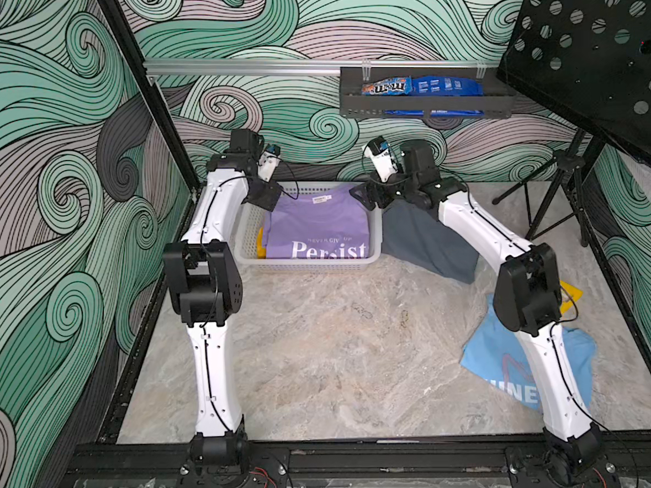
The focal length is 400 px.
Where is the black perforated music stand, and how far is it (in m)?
(625, 43), 0.660 m
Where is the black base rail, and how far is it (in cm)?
(258, 467), 74.0 cm
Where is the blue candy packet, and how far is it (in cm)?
(437, 85), 93.7 cm
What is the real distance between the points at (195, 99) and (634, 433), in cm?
127.0
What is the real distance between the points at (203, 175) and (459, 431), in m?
1.01
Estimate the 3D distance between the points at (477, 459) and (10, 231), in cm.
90.1
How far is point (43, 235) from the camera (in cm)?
69.8
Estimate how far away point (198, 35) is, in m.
0.94
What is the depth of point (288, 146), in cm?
118.6
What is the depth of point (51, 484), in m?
0.71
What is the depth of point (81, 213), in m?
0.79
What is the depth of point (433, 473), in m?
0.76
